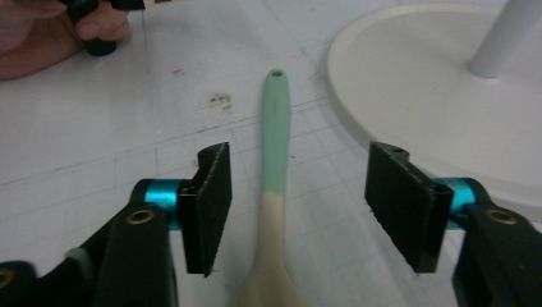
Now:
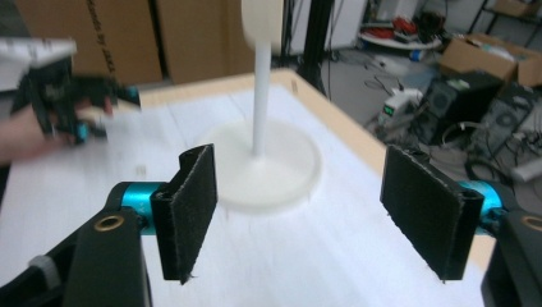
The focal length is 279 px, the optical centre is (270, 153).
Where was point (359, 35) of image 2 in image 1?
out of view
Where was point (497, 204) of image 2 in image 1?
on the gripper
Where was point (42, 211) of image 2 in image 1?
[18, 179]
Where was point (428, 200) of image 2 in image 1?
on the gripper
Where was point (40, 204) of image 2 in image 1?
[17, 161]
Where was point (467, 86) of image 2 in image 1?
out of view
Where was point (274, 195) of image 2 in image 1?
out of view
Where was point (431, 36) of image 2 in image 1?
out of view
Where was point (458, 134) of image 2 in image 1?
out of view
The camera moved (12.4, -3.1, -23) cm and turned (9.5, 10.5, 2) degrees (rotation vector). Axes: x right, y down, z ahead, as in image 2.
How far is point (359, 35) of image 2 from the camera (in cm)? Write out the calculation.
Match in image 1: out of view, so can't triangulate
Estimated depth ≈ 253.0 cm
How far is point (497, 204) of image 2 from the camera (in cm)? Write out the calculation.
Match in image 1: it moves with the camera, so can't triangulate
Estimated depth ≈ 7.2 cm
